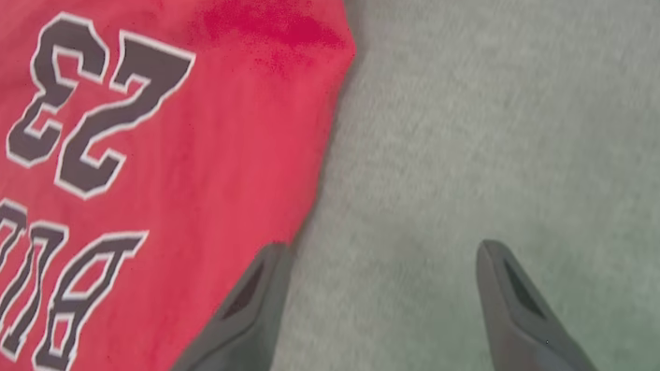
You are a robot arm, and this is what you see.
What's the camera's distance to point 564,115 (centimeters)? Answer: 15.6 centimeters
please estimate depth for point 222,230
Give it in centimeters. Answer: 18.2 centimeters
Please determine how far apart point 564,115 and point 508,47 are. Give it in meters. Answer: 0.037 meters
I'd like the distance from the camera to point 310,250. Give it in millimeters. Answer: 175 millimeters
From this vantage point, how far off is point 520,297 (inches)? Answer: 3.6 inches
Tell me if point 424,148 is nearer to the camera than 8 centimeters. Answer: no
